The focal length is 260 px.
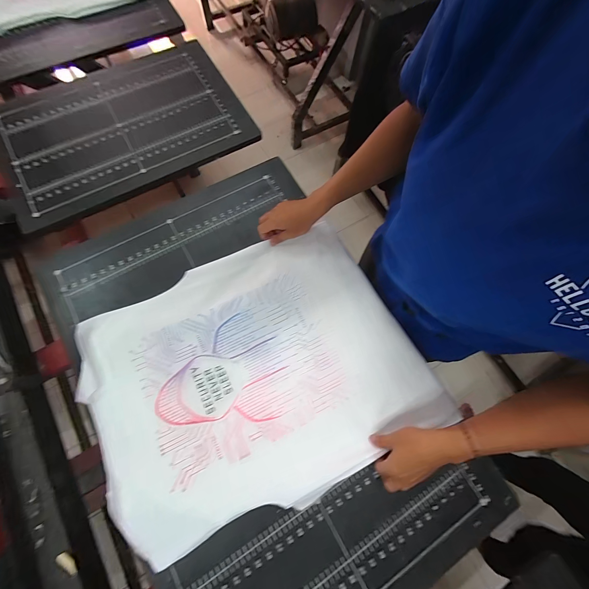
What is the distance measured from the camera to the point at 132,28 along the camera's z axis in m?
0.790

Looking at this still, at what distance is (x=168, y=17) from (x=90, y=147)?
0.526 meters

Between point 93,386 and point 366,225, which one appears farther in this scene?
point 366,225

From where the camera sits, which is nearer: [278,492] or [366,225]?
[278,492]

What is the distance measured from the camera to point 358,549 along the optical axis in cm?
43.8

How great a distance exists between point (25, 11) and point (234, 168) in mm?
965

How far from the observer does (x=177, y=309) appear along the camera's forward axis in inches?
20.47

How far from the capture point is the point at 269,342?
1.705ft

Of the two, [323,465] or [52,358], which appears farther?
[52,358]

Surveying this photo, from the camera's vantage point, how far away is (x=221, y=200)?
2.019ft

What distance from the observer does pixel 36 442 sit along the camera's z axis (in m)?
0.438

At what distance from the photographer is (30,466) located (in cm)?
44.5

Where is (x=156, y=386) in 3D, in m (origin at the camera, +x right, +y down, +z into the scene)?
(-0.259, 0.171, 0.482)

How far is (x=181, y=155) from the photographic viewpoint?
65.3 cm

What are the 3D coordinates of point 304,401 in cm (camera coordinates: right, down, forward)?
(1.9, 20.2, 48.5)

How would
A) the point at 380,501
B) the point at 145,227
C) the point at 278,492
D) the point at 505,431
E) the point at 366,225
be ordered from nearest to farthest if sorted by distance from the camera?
1. the point at 505,431
2. the point at 278,492
3. the point at 380,501
4. the point at 145,227
5. the point at 366,225

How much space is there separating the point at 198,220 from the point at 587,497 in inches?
54.27

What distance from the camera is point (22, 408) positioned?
0.451 meters

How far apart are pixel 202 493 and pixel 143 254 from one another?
0.481m

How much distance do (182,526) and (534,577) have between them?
2.037 ft

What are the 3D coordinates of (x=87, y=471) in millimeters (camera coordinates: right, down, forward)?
(-443, 379, 551)

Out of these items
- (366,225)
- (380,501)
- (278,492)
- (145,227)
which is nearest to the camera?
(278,492)

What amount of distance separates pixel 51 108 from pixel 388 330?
101.9cm
